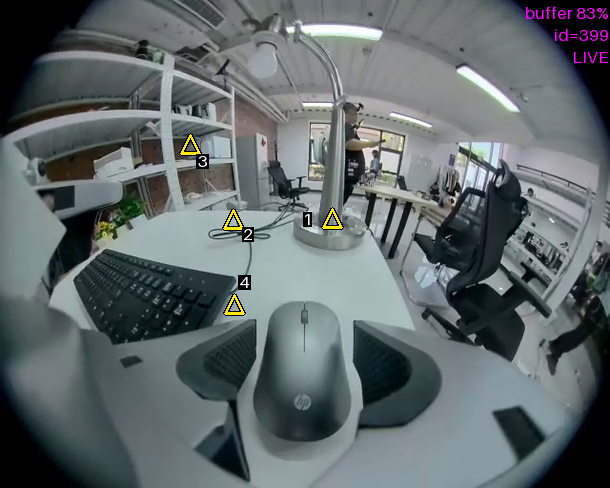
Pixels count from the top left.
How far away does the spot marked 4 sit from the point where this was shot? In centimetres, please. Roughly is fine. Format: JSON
{"result_cm": 17}
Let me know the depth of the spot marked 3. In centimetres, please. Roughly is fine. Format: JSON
{"result_cm": 123}
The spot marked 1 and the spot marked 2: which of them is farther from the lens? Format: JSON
{"result": "spot marked 2"}
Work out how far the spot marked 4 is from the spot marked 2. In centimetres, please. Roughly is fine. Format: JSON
{"result_cm": 32}
